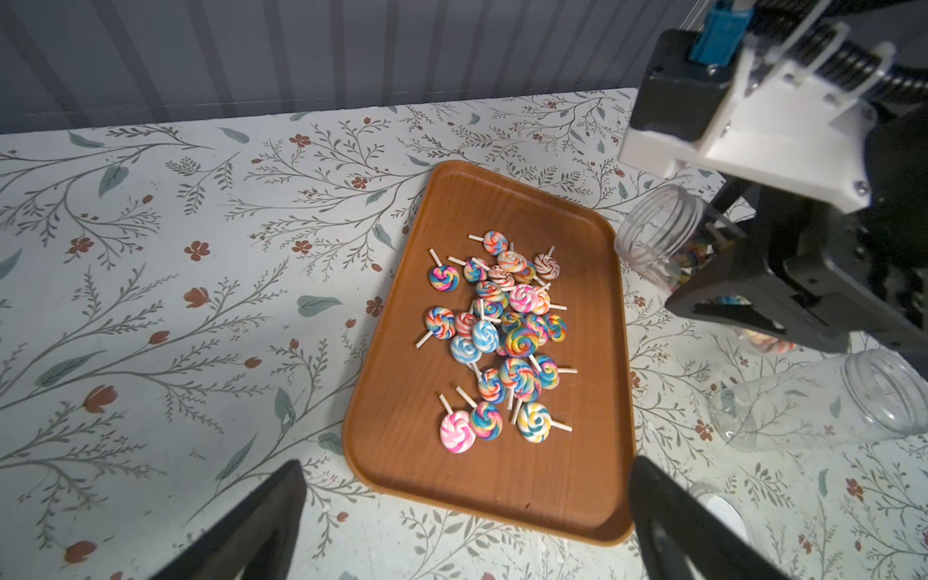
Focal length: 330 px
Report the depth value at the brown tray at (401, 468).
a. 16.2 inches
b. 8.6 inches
b.
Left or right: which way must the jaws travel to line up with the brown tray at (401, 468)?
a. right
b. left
b.
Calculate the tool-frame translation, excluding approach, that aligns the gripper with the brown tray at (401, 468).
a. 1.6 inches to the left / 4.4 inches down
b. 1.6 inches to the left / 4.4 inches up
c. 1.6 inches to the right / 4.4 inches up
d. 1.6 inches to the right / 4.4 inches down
a.
